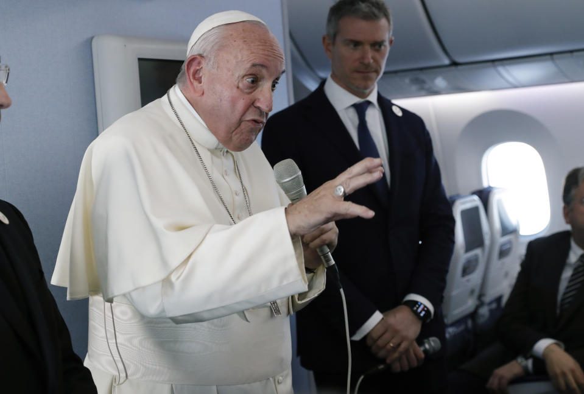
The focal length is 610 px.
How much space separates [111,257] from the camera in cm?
148

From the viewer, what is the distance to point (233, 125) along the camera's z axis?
165cm

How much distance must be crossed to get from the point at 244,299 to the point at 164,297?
19 centimetres

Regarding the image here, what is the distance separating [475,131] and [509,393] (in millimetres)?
3597

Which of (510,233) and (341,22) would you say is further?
(510,233)

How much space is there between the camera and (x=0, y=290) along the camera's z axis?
1.22 m

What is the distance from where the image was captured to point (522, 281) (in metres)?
3.60

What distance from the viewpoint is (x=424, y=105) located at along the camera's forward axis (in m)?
6.89

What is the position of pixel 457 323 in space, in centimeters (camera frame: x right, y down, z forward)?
(145, 111, 534)

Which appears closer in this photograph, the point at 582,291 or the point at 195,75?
the point at 195,75

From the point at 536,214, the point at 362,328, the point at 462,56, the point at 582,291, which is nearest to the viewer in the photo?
the point at 362,328

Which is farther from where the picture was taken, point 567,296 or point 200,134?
point 567,296

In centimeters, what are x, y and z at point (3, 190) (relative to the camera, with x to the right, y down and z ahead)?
(-87, -2, 183)

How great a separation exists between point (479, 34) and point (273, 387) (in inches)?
143

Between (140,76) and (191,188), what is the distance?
31.8 inches

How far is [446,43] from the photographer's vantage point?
4766 millimetres

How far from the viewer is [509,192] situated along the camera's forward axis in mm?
5965

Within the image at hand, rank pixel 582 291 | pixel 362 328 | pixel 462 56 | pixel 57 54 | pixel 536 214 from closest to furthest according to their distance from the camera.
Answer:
pixel 57 54, pixel 362 328, pixel 582 291, pixel 462 56, pixel 536 214

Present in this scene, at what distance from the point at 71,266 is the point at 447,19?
358cm

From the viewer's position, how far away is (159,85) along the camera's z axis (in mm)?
2242

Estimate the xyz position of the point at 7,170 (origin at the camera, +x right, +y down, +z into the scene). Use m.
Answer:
(-0.86, -0.08, 1.84)

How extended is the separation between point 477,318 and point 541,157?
66.8 inches

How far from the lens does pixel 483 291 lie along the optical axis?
5.57 metres
